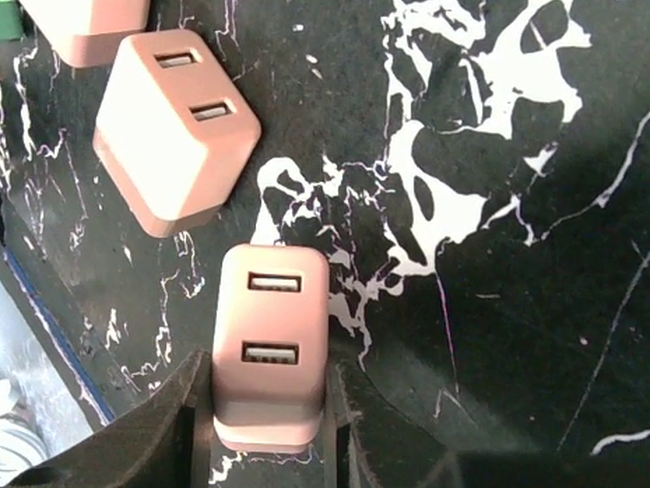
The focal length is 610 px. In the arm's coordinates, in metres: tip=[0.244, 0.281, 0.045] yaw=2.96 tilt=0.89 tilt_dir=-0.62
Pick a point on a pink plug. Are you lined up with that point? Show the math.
Pink plug: pixel (271, 304)
Going straight down, the gripper lands at: (358, 314)
Offset right in the picture ≈ 0.000 m
Offset up in the picture ≈ 0.016 m
Picture right, in the arm's axes = (cos(yaw), sin(yaw)) = (cos(2.96), sin(2.96)) = (-0.984, 0.181)
Picture up, in the arm's axes = (-sin(yaw), cos(yaw)) = (-0.181, -0.984)
Move = offset right × picture right + offset up × picture up = 0.000 × (-0.984, 0.181) + 0.016 × (-0.181, -0.984) = (-0.003, -0.016) m
New position = tip + move = (0.244, 0.281) + (-0.003, -0.016) = (0.241, 0.265) m
Length of the move = √((-0.003)² + (-0.016)²) = 0.016 m
Lined up (within 0.02 m)? 0.016 < 0.02, so yes
